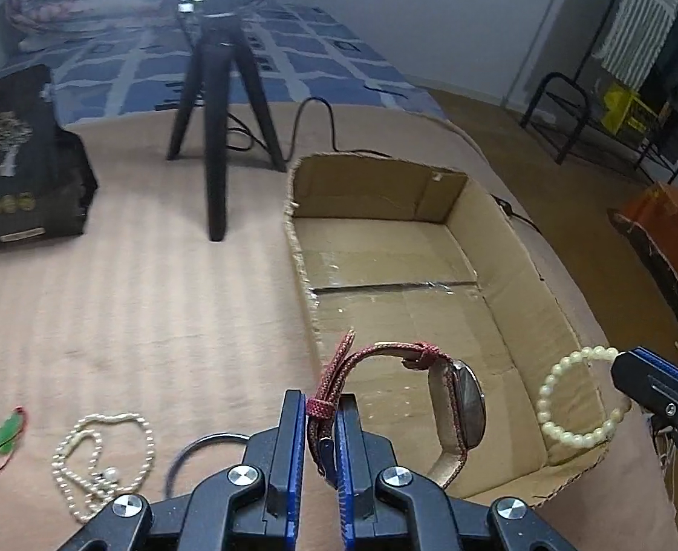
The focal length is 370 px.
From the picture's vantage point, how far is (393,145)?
45.1cm

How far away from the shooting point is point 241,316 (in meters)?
0.246

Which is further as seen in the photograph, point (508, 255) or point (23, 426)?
point (508, 255)

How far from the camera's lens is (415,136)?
0.485 m

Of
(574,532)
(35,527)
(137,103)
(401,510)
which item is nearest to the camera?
(401,510)

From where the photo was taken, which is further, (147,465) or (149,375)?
(149,375)

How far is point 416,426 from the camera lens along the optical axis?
0.703 feet

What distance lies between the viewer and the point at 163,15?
0.716 m

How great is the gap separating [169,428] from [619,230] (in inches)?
68.02

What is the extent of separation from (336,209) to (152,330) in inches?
7.01

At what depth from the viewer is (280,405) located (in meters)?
0.212

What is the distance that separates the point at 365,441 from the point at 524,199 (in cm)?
127.4

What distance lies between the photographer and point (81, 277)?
23.4cm

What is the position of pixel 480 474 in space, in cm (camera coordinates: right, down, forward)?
(9.2, 12.3, 20.0)

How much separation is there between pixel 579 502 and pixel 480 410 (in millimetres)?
211

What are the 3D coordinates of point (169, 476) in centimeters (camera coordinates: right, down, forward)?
(-9.3, 10.9, 16.7)

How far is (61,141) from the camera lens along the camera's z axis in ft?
0.685

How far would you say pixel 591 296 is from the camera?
36.17 inches

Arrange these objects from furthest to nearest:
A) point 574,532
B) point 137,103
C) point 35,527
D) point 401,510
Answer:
point 137,103 → point 574,532 → point 35,527 → point 401,510

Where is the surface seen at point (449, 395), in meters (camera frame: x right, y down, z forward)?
(0.036, 0.038, 0.112)

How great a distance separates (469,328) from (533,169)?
1.371 meters

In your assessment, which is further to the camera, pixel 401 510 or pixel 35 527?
pixel 35 527

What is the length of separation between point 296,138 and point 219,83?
0.177m
